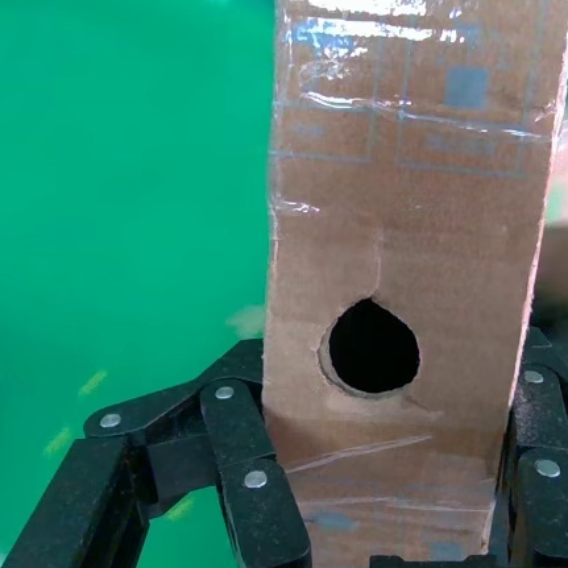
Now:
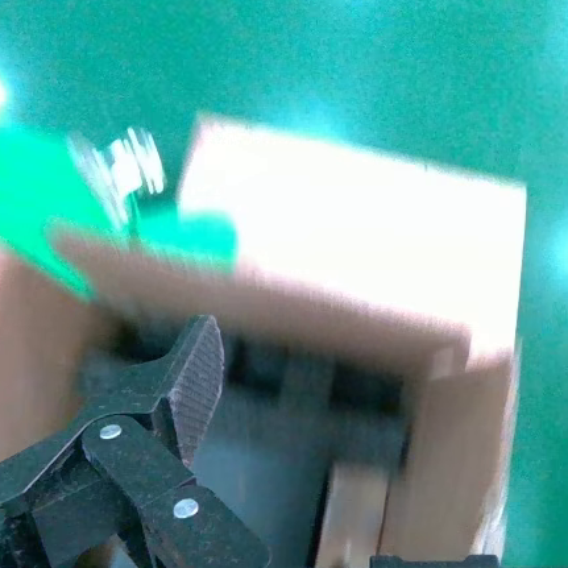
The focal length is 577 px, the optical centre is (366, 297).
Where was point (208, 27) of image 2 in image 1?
out of view
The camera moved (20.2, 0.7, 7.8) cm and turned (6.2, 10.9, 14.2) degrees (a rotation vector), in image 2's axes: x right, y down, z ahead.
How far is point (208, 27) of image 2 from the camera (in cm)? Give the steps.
Same point in image 1: out of view, so can't triangulate
Depth by eye: about 48.6 cm
